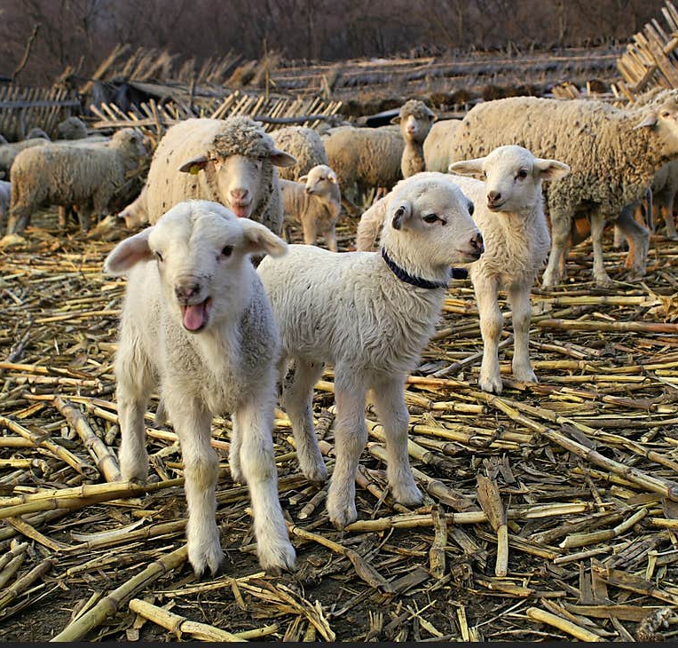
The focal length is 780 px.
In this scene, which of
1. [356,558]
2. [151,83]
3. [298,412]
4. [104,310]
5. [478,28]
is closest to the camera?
[356,558]

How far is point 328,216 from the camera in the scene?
872 centimetres

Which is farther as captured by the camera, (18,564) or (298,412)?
(298,412)

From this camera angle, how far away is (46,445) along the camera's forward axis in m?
4.12

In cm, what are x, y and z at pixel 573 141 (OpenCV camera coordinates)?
(231, -180, 769)

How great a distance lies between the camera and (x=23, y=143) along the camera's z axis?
55.3ft

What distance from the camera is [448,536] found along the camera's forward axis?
3172mm

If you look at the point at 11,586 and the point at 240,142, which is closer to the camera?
the point at 11,586

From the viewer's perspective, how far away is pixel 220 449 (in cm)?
411

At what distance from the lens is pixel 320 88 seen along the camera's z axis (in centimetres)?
2102

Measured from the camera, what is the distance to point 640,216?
1005 centimetres

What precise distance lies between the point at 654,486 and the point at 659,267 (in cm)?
476

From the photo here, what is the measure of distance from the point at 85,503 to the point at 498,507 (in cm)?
185

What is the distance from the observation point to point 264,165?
19.4ft

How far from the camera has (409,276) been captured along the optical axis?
340 centimetres

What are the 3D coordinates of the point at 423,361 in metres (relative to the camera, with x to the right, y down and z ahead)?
(0.59, 0.26, 5.40)

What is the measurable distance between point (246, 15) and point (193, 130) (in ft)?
135

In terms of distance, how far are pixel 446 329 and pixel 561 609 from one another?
11.0 ft

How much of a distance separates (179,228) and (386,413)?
1.29 meters

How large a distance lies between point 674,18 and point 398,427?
10.8 metres

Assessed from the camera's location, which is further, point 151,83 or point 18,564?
point 151,83

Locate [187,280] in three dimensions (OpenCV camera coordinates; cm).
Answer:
(-49, -14, 254)
